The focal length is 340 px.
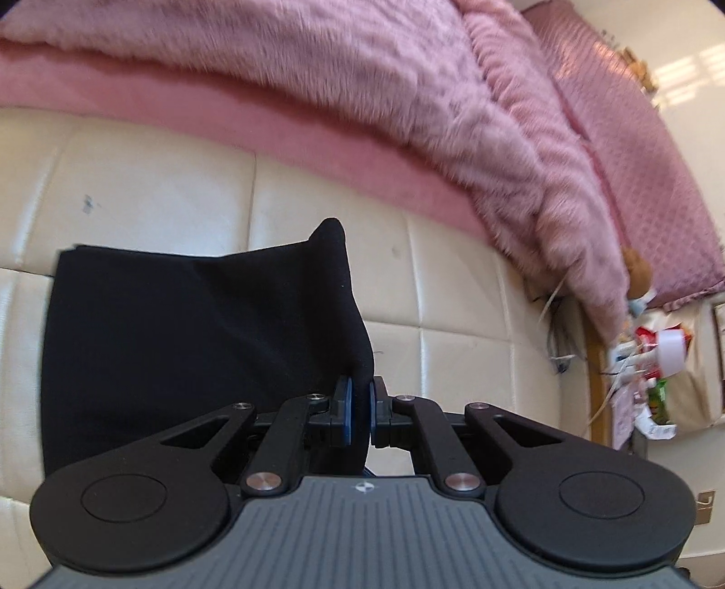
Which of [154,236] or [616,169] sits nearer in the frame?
[154,236]

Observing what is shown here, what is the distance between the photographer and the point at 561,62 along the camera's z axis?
1.212 m

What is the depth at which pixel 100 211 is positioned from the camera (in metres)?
0.171

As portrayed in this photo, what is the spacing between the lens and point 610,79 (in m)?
1.014

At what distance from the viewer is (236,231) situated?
22.9 cm

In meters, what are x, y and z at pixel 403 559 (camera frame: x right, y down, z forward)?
(0.006, 0.039, 0.040)

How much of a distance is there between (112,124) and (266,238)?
0.551 ft

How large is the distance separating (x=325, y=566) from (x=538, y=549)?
3.4cm

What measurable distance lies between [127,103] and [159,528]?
0.300m

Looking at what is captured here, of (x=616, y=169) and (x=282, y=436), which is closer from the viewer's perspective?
(x=282, y=436)

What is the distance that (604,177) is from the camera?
105.6 cm

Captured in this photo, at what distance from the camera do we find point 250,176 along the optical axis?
247 mm

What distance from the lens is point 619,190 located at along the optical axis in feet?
3.298

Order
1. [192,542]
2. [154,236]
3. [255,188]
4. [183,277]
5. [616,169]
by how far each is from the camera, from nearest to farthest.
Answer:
[192,542] → [183,277] → [154,236] → [255,188] → [616,169]

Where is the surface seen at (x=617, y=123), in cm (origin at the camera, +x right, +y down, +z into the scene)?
(112.1, -78.4, 101.0)

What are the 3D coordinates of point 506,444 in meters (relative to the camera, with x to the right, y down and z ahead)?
(0.033, 0.033, 0.068)

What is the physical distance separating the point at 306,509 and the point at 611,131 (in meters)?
1.668

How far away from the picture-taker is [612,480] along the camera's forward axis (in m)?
0.049

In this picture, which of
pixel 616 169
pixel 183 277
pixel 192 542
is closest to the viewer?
pixel 192 542

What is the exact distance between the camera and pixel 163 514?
0.044 metres

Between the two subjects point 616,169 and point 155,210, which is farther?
point 616,169

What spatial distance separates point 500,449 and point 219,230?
22.1 cm

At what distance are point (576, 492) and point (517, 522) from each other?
0.052ft
